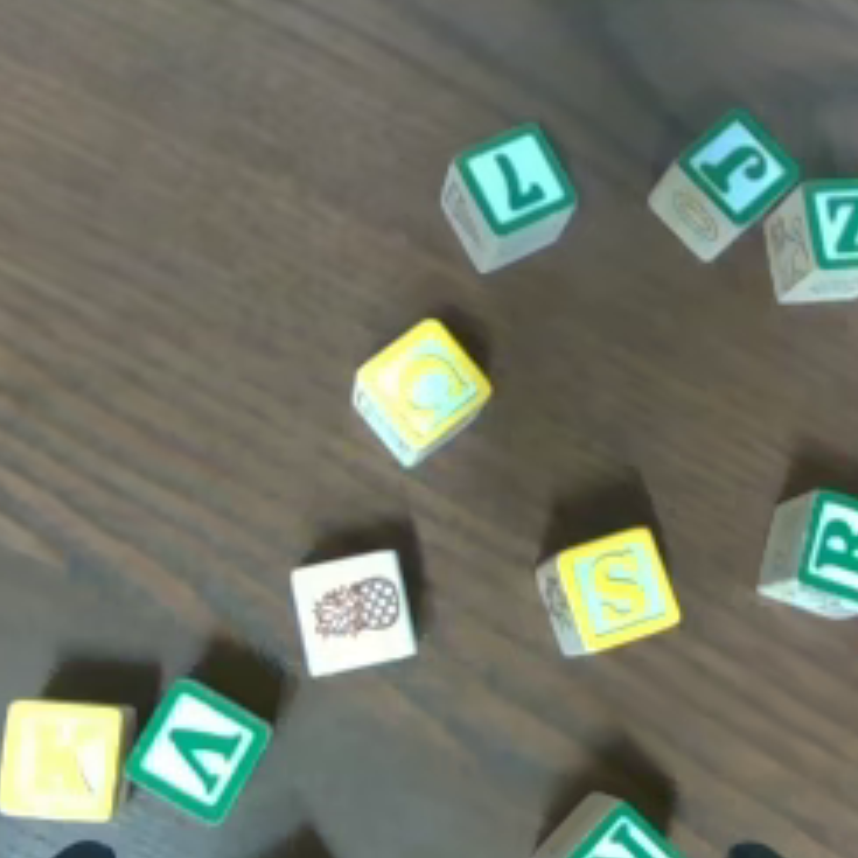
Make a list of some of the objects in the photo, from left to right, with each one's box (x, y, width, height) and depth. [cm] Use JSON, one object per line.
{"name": "green letter cube", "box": [126, 679, 147, 144], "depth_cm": 30.9}
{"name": "white cube", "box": [291, 550, 126, 126], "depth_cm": 31.8}
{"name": "yellow letter cube", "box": [354, 319, 136, 147], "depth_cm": 33.2}
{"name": "green letter cube", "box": [441, 123, 137, 150], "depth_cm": 34.4}
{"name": "yellow letter cube", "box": [536, 529, 143, 126], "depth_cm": 32.7}
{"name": "green letter cube", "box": [648, 109, 154, 154], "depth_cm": 35.2}

